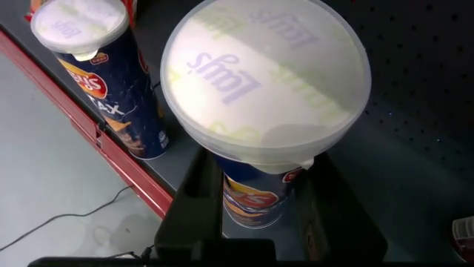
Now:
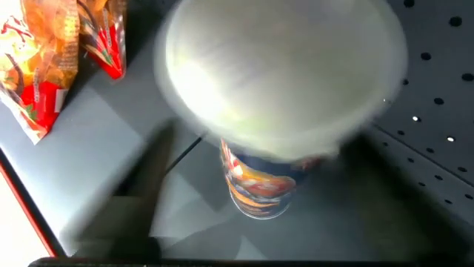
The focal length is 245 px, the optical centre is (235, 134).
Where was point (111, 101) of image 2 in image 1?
hidden
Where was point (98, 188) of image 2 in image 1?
hidden
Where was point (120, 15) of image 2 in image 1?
out of view
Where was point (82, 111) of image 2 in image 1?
hidden
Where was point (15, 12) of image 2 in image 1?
out of view
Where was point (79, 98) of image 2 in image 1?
hidden
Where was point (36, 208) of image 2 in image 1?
[75, 99]
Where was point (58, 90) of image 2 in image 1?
hidden
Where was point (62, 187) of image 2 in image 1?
hidden
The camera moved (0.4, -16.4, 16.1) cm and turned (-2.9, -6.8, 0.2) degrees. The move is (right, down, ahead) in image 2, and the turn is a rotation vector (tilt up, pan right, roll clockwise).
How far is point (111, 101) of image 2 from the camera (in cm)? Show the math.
In image 1: hidden, so can't triangulate
Depth ≈ 33.7 cm
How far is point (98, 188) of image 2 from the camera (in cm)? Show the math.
In image 1: hidden, so can't triangulate
Depth ≈ 28.1 cm
